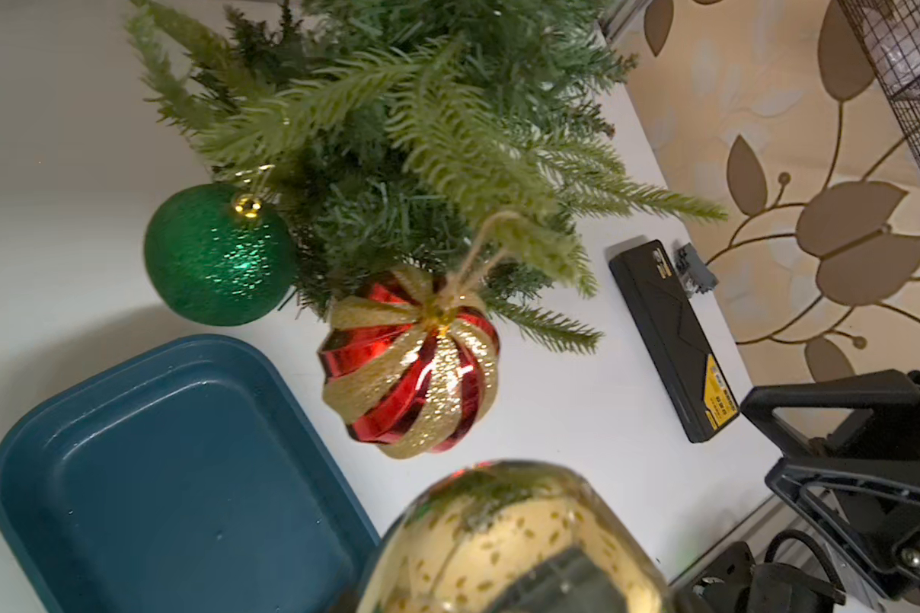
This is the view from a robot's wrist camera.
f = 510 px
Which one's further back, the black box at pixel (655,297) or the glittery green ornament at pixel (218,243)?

The black box

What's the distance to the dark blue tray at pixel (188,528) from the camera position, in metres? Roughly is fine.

Around 0.38 metres

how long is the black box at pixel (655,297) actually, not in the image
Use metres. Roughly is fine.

Around 0.24 metres

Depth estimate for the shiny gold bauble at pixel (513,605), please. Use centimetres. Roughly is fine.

Around 7 centimetres

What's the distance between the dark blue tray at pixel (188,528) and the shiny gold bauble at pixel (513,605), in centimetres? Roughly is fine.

Around 41 centimetres

